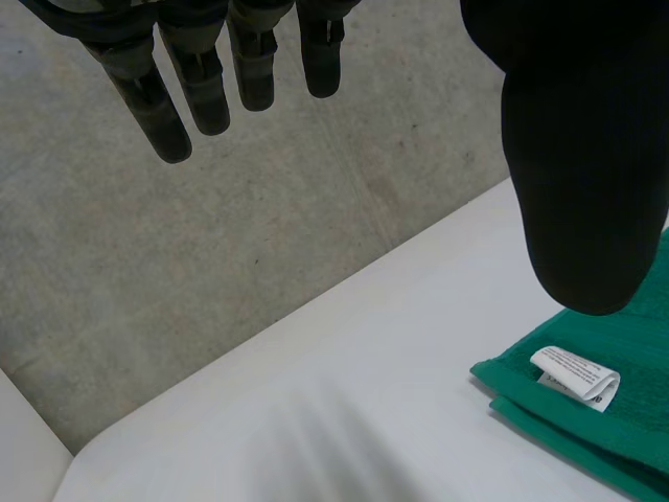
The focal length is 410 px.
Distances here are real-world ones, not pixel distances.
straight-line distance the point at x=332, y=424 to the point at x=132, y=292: 37.9cm
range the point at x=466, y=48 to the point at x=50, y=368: 83.1cm
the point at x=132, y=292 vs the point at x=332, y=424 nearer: The point at x=332, y=424
